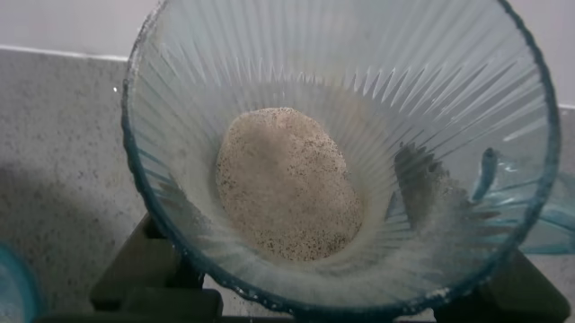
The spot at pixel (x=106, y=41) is 0.019 meters above the countertop.
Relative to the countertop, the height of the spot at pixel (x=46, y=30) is 0.022 meters.
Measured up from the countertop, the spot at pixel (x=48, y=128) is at 0.000 meters.
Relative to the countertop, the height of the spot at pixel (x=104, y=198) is 0.000 meters.
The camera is 0.241 meters above the countertop.
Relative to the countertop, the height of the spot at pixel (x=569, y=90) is 0.023 meters.
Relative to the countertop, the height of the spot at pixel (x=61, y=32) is 0.022 meters.
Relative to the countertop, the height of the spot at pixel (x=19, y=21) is 0.028 meters.
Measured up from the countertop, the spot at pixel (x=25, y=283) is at 0.081 meters.
